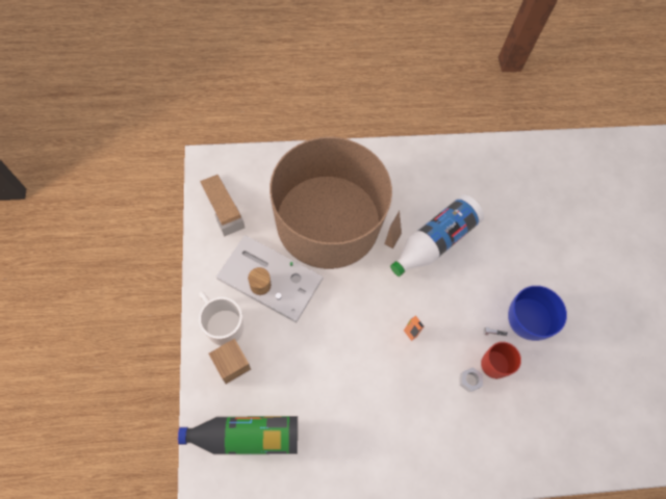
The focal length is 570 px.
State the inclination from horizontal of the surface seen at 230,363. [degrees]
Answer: 0
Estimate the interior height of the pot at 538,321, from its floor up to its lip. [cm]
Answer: 5.4
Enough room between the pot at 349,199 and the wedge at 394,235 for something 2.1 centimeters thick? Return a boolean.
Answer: false
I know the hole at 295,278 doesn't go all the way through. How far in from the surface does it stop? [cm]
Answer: 1.4
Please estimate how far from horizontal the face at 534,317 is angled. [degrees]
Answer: 0
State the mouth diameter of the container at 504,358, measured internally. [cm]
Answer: 5.8
